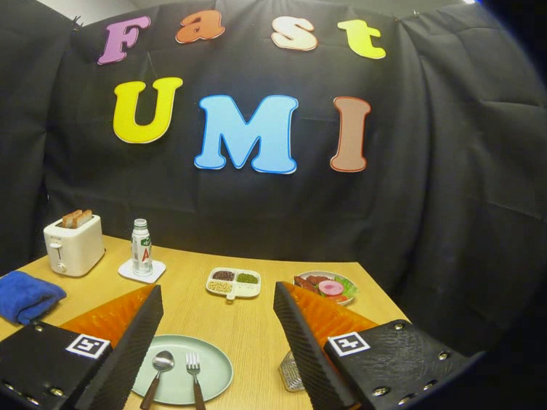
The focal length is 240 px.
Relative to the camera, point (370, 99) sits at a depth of 51.7 cm.
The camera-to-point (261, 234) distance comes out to 56.7 cm.
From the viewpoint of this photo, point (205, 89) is 49.8 cm away.
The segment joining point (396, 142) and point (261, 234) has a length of 43.4 cm.
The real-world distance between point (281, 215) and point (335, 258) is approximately 19.3 cm.
